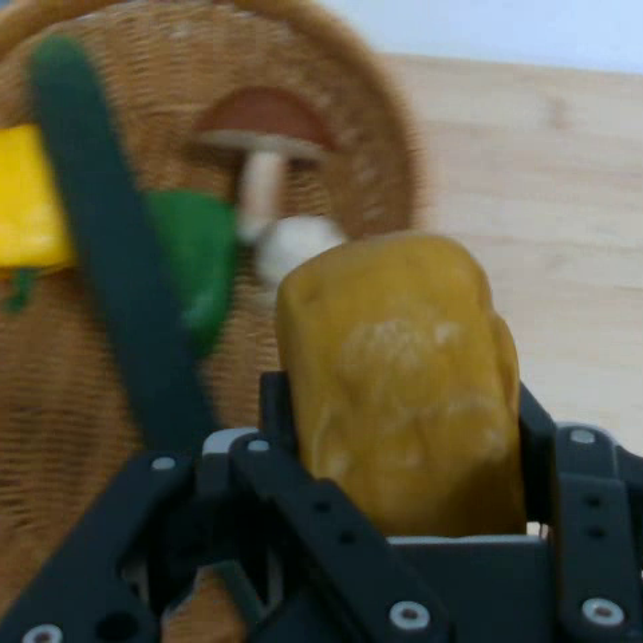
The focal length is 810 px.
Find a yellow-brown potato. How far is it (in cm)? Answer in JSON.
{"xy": [401, 381], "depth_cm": 15.4}
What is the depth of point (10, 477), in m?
0.405
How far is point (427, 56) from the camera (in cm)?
46.6
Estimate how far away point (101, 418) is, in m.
0.416
